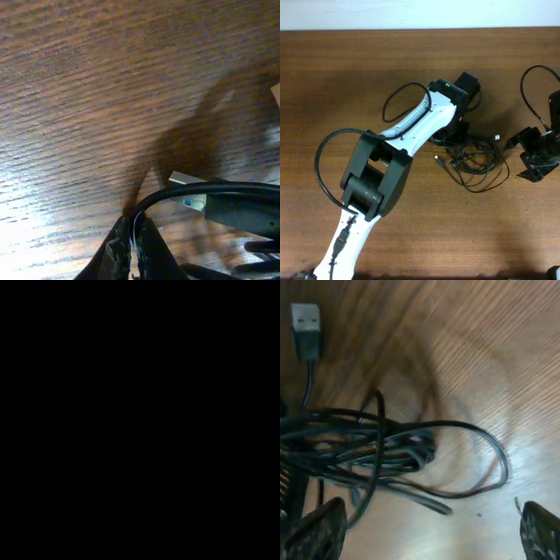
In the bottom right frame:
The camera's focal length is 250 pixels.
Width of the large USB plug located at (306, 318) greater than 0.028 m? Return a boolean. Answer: false
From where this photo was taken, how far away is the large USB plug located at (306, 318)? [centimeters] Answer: 13.5 cm, roughly.
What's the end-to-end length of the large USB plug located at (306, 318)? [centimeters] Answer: 3.3 cm or so.
